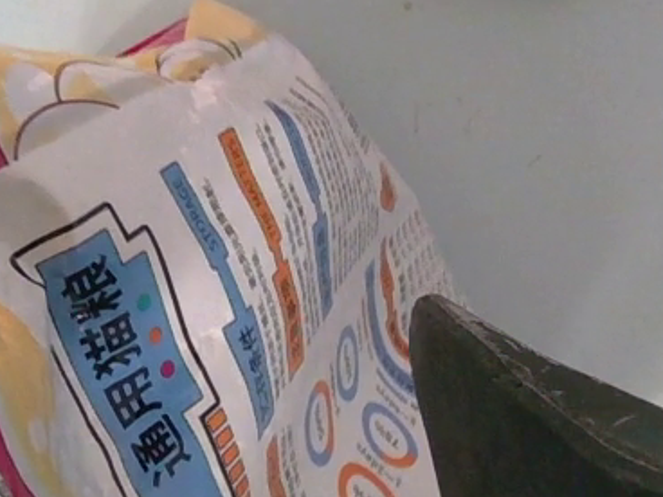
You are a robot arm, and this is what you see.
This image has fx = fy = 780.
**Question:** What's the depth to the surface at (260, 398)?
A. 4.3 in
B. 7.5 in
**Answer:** B

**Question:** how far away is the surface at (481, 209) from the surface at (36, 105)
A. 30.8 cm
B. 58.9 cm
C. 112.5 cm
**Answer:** A

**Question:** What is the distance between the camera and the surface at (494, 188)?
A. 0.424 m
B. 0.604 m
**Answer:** A

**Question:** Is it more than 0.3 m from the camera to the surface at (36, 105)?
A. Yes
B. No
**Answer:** B

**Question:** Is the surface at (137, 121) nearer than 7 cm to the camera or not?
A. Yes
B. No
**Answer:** B

